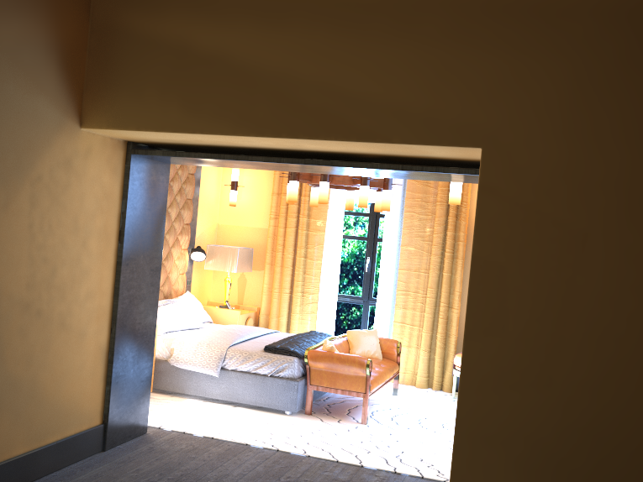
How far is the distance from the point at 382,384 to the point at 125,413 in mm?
2725

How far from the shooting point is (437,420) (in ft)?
23.3

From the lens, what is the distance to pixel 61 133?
4.50 metres

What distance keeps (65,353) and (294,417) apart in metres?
2.55

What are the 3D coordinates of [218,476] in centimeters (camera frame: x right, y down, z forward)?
(-69, 157, 493)

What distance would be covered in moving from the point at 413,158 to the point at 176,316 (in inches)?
154

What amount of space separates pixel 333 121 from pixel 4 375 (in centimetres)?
237

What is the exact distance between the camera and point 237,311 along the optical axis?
877cm

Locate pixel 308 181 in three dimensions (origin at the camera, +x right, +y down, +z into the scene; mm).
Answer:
(-130, -566, 7136)

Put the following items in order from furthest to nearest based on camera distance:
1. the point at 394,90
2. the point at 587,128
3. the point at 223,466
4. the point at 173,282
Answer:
1. the point at 173,282
2. the point at 223,466
3. the point at 394,90
4. the point at 587,128

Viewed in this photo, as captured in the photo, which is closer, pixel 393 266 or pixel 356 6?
pixel 356 6

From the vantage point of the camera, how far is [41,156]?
14.2 feet

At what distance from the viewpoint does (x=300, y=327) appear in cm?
913

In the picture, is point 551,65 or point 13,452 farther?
point 13,452

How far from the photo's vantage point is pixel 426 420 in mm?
7074

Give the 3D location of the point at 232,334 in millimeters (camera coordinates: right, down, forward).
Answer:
(-888, 933, 7385)

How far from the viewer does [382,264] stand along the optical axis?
890 centimetres

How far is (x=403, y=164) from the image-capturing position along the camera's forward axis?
5.11 m

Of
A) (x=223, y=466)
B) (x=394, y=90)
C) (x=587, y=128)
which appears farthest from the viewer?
(x=223, y=466)

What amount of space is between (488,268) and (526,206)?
1.22 feet

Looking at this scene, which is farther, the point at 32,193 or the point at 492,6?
the point at 32,193

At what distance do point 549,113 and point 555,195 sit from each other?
422 millimetres

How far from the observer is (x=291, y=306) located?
9.18 metres
